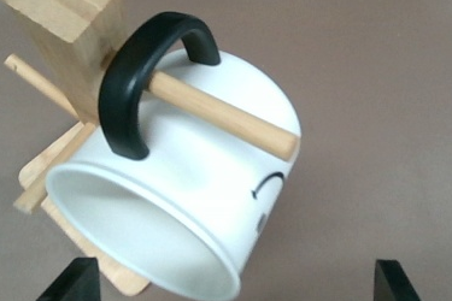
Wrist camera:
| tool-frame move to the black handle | 3.6 cm to the left, 7.7 cm up, 0.3 cm forward |
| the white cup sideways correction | 2.1 cm to the left |
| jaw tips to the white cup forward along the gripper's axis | 0.8 cm |
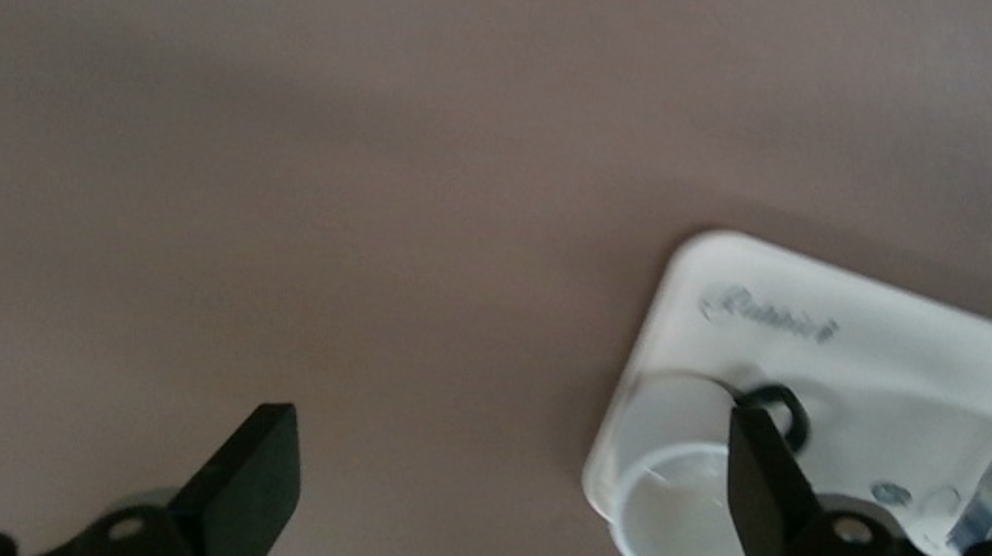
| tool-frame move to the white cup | 8.0 cm to the right, 18.2 cm down, 27.1 cm forward |
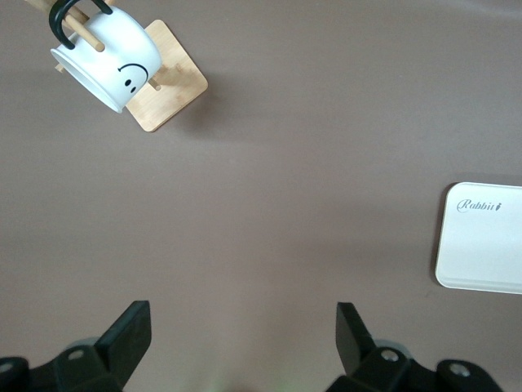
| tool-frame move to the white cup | 15.7 cm to the left, 18.7 cm up, 20.6 cm forward |
